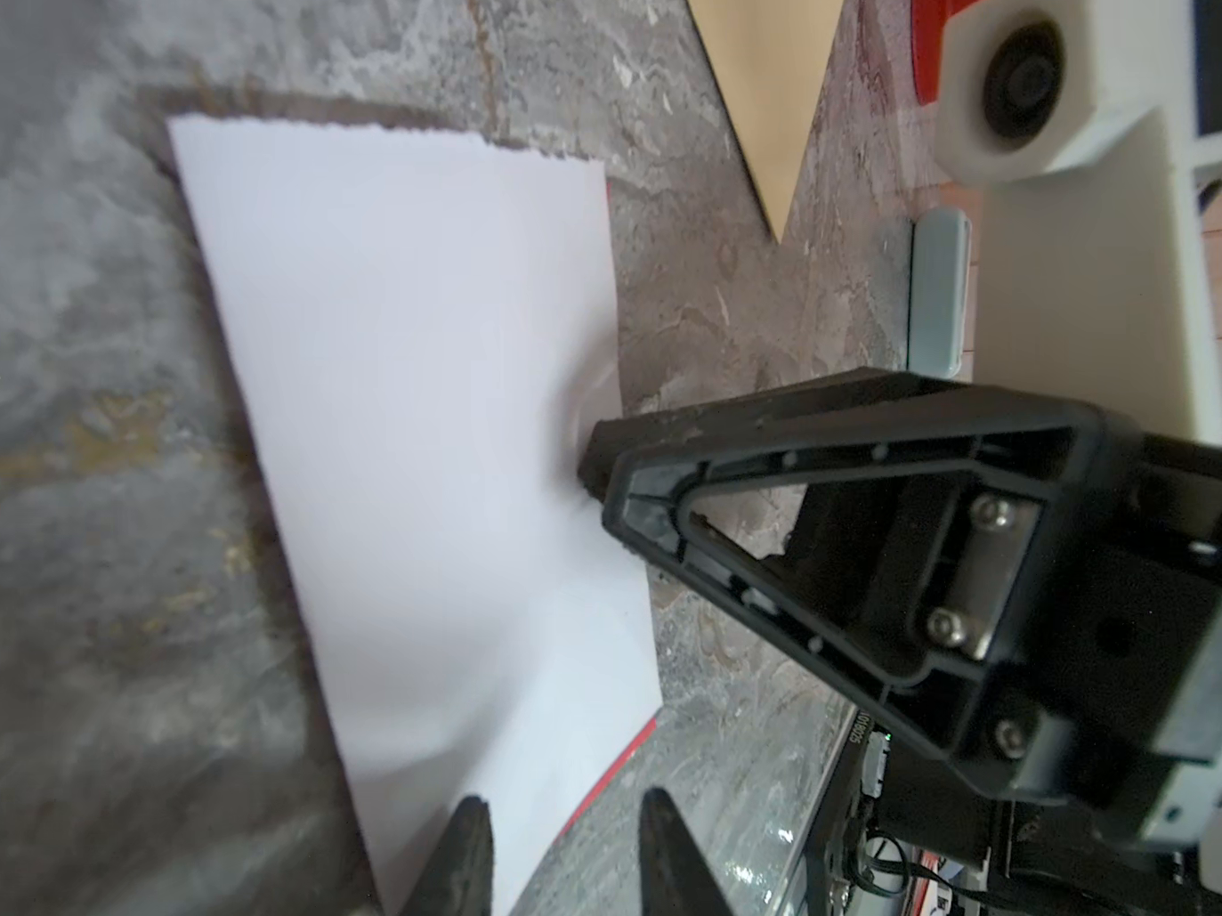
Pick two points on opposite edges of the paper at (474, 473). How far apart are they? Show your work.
True span ≈ 12.9 cm
Edges: (379, 128), (569, 819)
Span in the image = √((569 − 379)² + (819 − 128)²) = 717 px
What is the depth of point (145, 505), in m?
0.065
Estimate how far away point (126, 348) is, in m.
0.063
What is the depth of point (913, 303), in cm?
40.0
